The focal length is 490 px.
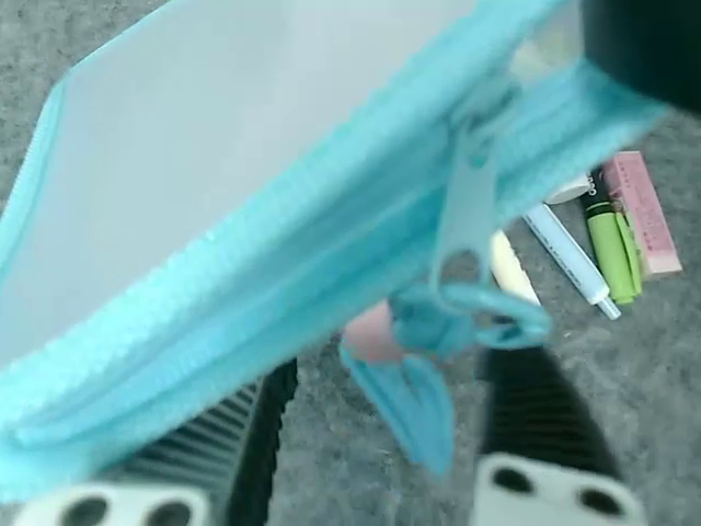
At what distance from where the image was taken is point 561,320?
203 mm

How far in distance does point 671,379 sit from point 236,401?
185 millimetres

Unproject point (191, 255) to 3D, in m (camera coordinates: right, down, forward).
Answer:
(-0.021, -0.001, 0.066)

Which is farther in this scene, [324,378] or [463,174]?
[324,378]

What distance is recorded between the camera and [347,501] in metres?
0.18

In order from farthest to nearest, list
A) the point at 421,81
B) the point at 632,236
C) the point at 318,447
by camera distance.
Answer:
1. the point at 632,236
2. the point at 318,447
3. the point at 421,81

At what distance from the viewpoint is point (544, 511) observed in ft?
0.22

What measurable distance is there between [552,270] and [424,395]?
0.261 feet

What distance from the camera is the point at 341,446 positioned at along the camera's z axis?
0.18m

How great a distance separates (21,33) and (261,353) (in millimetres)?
252

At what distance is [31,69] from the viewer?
23.2cm

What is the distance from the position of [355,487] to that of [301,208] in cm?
14.3

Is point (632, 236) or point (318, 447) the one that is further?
point (632, 236)

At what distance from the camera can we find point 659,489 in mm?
185

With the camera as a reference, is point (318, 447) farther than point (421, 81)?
Yes

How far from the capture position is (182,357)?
7.5cm

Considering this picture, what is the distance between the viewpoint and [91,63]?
23.5 centimetres

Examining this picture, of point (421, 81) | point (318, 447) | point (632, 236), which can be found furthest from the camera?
point (632, 236)

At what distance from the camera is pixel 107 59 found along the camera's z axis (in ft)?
0.77

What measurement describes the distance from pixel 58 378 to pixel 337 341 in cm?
13.1

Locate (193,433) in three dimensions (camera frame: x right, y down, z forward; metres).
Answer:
(-0.027, 0.030, 0.087)

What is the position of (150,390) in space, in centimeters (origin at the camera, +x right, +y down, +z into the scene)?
(-3.1, 1.9, 7.7)
